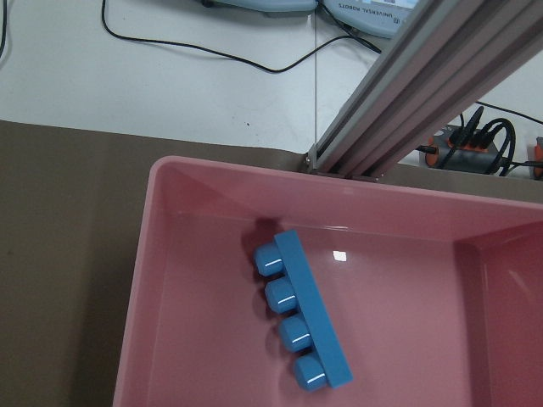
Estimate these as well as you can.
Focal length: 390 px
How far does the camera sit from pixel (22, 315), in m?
0.302 meters
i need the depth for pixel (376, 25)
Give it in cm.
55.6 centimeters
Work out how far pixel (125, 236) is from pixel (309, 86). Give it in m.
0.333 meters
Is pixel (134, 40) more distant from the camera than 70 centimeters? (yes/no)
no
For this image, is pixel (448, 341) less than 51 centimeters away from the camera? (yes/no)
yes
